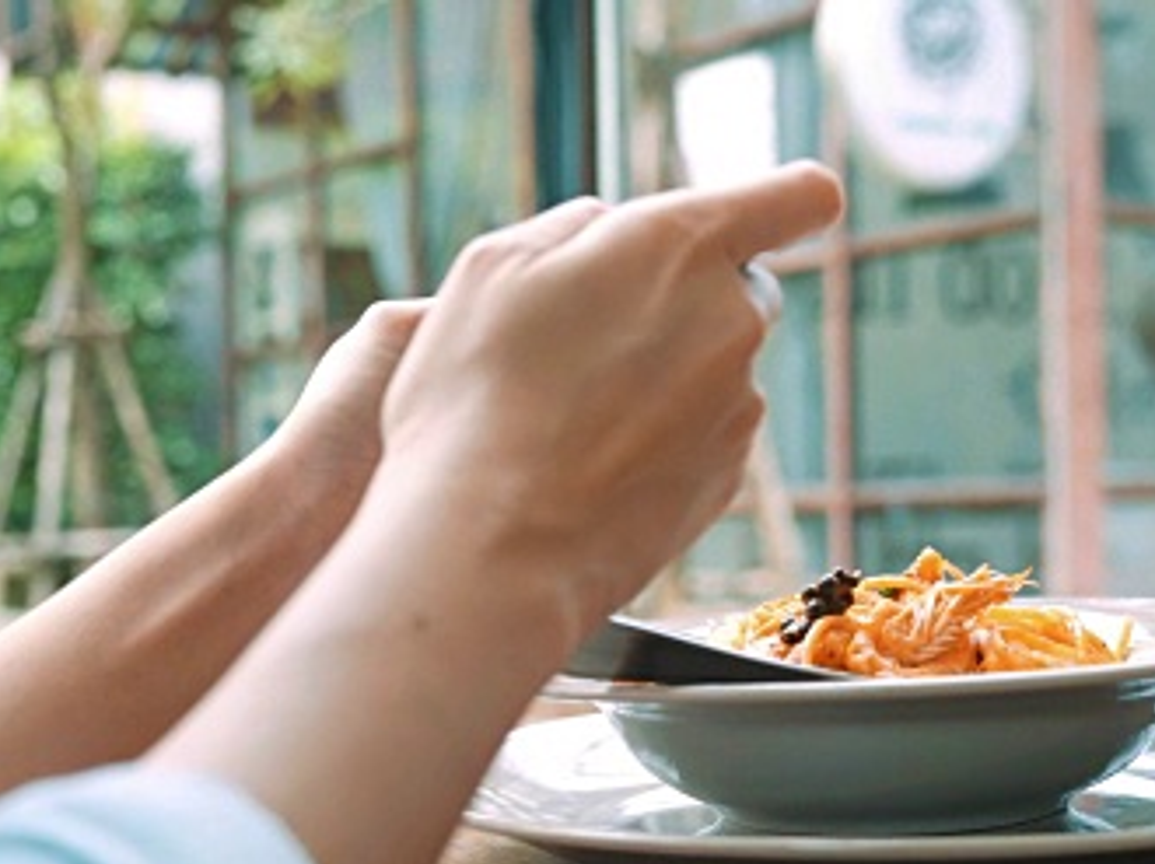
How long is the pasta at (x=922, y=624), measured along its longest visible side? 4.8 in.
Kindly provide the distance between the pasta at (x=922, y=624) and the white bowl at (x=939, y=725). 4.0 in.
